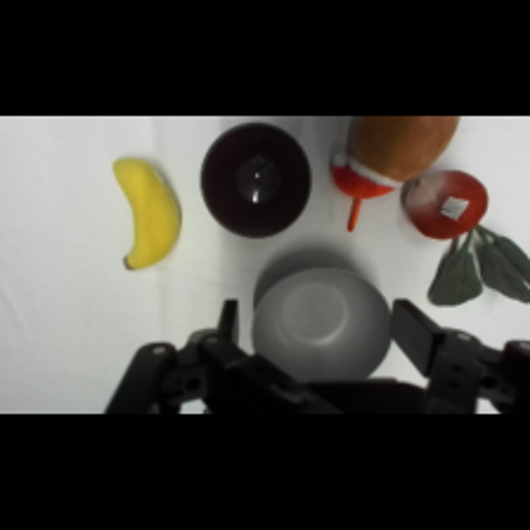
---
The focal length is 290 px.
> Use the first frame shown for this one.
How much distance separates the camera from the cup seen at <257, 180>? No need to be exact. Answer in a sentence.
The depth is 32 cm.
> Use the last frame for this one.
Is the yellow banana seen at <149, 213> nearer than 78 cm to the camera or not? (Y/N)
Y
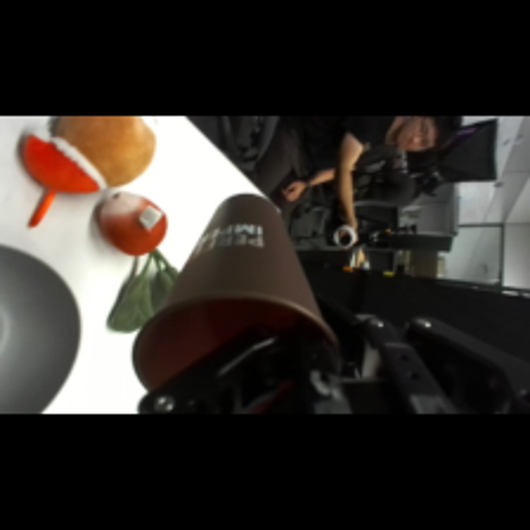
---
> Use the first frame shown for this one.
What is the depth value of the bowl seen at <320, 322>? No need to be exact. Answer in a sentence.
It's about 42 cm away.
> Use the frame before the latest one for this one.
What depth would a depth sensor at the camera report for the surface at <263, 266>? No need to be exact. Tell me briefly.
Around 40 cm.
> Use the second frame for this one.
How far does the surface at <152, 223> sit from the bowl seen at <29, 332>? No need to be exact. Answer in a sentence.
It comes to 17 cm.
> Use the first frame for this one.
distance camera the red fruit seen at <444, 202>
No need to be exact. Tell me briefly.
About 30 cm.
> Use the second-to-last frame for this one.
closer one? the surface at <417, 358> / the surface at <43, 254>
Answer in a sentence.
The closer one is the surface at <417, 358>.
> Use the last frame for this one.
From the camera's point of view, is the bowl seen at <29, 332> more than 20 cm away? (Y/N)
Y
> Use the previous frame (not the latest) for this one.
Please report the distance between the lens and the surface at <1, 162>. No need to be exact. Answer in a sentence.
It's about 36 cm away.
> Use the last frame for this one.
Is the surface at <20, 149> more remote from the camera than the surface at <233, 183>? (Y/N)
N
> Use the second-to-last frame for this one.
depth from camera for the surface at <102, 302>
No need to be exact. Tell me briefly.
Looks like 42 cm.
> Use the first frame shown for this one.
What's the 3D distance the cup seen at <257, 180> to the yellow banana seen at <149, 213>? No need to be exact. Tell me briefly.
Estimated: 13 cm.
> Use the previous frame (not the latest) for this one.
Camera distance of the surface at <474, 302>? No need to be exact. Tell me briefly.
41 cm or so.
